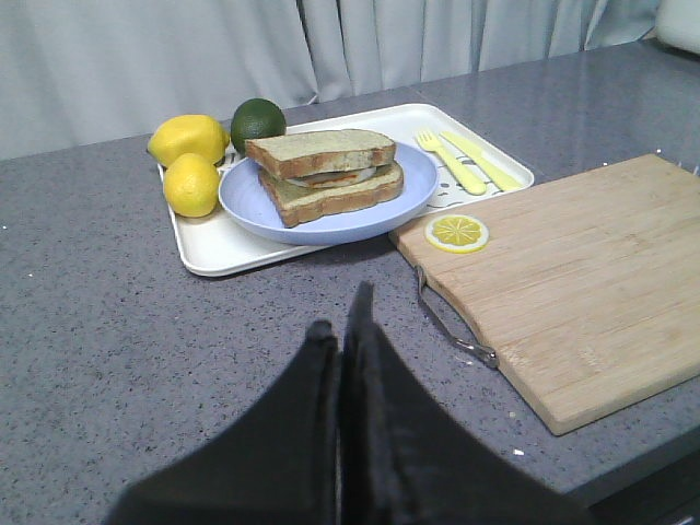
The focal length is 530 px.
- the spot at pixel column 280, row 24 range from camera (inches): 28.9
- the spot at pixel column 424, row 103 range from camera (inches): 31.8
- the dark green lime @ column 259, row 119 range from camera (inches): 24.7
- the spot at pixel column 35, row 119 range from camera (inches): 26.9
